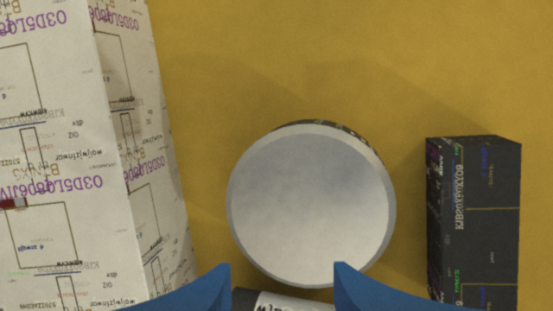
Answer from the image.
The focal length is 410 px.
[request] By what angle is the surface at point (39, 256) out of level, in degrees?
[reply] 0 deg
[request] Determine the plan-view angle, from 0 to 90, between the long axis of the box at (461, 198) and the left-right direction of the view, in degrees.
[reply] 86 deg
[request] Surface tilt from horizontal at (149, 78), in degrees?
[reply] 90 deg
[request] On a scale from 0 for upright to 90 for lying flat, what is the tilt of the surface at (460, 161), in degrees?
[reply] 90 deg
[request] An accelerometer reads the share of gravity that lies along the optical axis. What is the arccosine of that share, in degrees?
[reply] 14 deg
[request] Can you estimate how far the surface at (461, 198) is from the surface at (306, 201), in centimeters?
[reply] 7 cm
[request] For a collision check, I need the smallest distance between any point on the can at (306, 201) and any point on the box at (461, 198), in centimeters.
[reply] 2 cm
